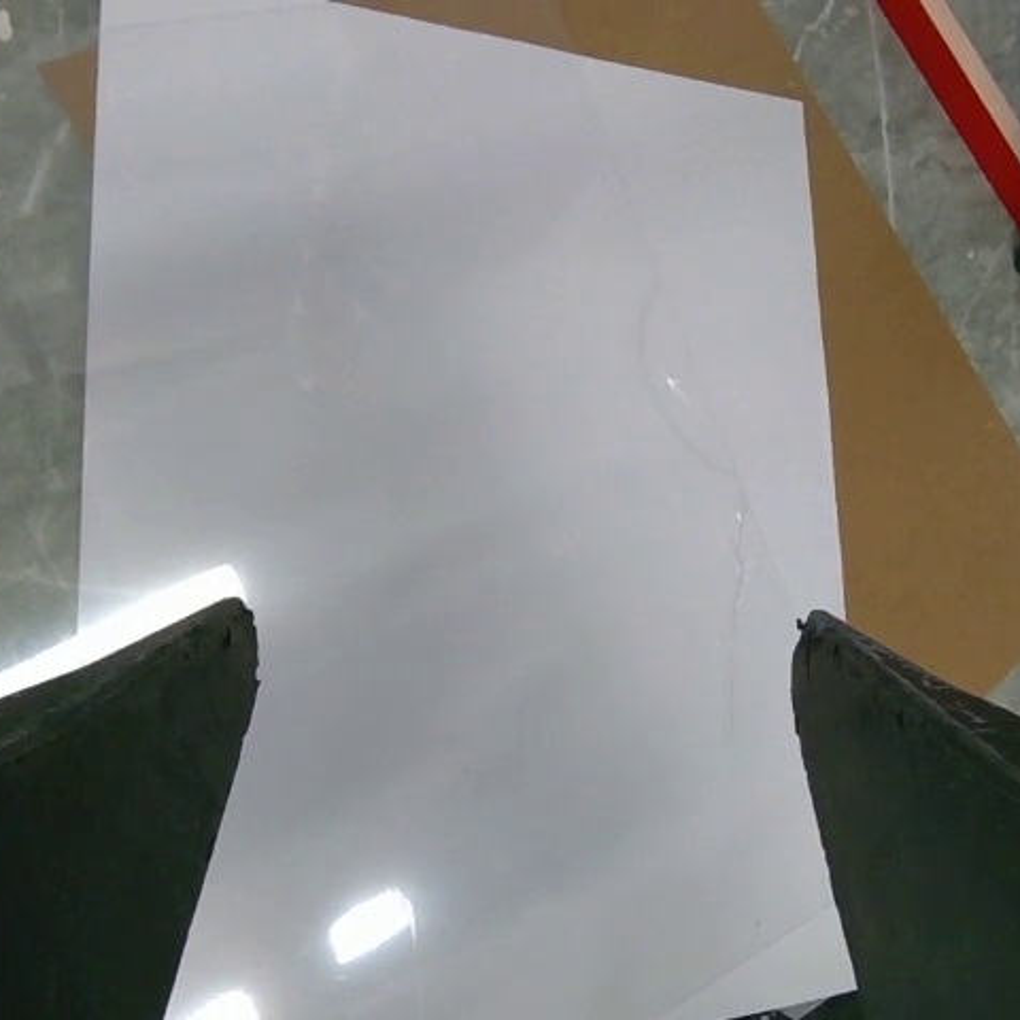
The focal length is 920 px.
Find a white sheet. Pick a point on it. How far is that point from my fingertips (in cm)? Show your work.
Where the fingertips would meet: at (522, 624), depth: about 14.9 cm
White sheet: at (460, 370), depth: about 35.4 cm
Ahead = object depth - fingertip depth = 35.4 - 14.9 = 20.5 cm
Right of the fingertips: about -3.3 cm
Down from the fingertips: about -7.3 cm
Distance = sqrt(ahead^2 + right^2 + down^2) = sqrt(20.5^2 + (-3.3)^2 + (-7.3)^2) = 22.0 cm
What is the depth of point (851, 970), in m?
0.38
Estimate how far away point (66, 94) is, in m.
0.32
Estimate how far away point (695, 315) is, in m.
0.40
